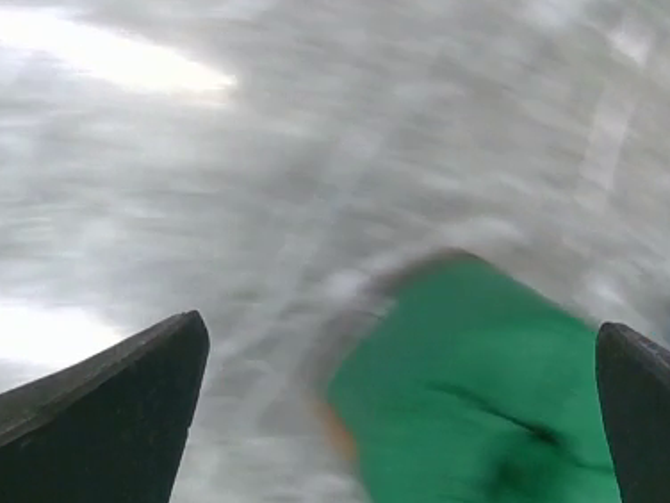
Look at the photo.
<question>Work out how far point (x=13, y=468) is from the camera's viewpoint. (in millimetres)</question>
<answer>87</answer>
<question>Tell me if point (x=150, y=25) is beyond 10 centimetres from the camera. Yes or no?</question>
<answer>yes</answer>
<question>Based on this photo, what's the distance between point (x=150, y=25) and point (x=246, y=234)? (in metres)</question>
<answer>0.097</answer>
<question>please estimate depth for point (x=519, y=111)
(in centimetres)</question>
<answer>33.4</answer>
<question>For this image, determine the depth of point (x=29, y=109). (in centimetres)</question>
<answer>30.2</answer>
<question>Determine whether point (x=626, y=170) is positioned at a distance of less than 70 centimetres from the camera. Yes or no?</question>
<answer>yes</answer>
